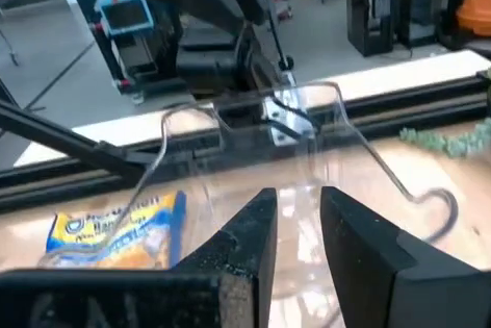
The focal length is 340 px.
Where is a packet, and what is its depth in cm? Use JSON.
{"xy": [144, 246], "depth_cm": 29.6}
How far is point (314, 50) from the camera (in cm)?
282.4
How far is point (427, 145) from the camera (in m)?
0.37
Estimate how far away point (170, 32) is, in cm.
259.4
